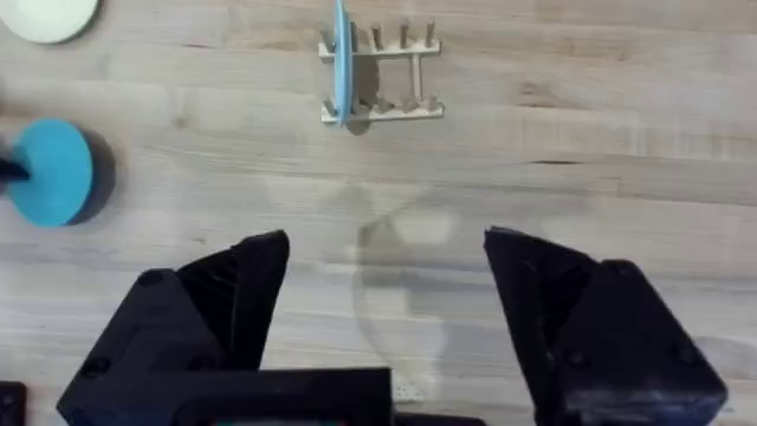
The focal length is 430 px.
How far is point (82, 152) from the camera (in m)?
0.463
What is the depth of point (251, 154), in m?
0.467
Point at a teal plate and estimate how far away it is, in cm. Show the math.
Position in the image: (51, 153)
Edges: (50, 120), (50, 226)
Size in pixels = 226 − 120 = 106 px
Physical size ≈ 11.4 cm
Depth = focal length × physical size ÷ size in pixels = 430 × 11.4 ÷ 106 = 46.2 cm
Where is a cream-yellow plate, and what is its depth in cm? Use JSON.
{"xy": [45, 21], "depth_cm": 47.1}
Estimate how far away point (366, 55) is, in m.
0.453
